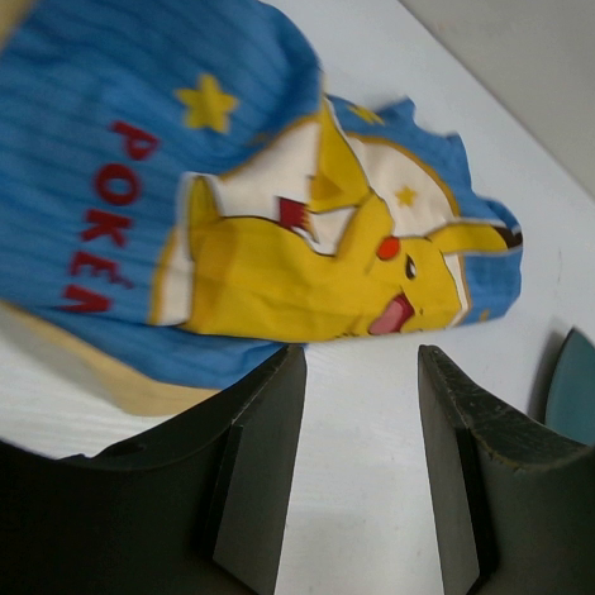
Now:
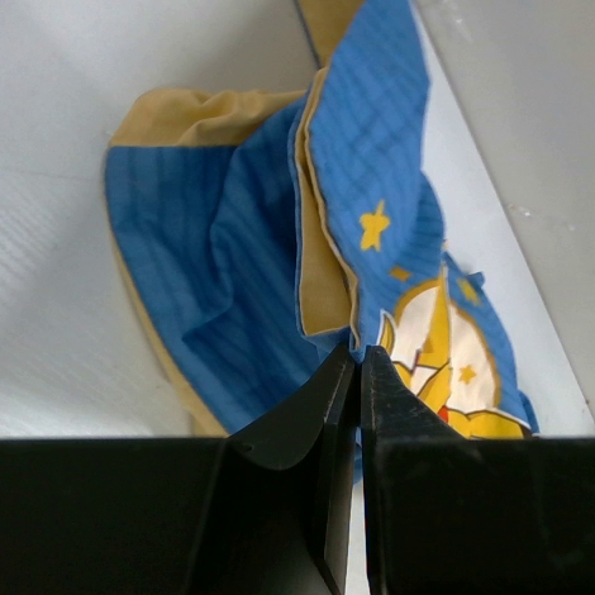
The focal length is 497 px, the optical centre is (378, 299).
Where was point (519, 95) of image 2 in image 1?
out of view
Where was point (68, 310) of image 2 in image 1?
out of view
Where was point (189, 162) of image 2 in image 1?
out of view
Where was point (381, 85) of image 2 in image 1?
out of view
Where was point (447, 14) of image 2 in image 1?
out of view
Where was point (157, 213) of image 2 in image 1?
out of view
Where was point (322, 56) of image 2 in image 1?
out of view
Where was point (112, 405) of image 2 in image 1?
out of view
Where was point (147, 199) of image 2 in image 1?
out of view
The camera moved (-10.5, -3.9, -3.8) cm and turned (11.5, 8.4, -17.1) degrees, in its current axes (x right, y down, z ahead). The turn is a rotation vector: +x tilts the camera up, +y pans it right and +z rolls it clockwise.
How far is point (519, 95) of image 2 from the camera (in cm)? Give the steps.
Match in image 1: out of view, so can't triangulate
Estimated depth ~ 44.8 cm
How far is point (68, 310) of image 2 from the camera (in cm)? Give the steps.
Match in image 1: out of view, so can't triangulate
Estimated depth ~ 20.5 cm
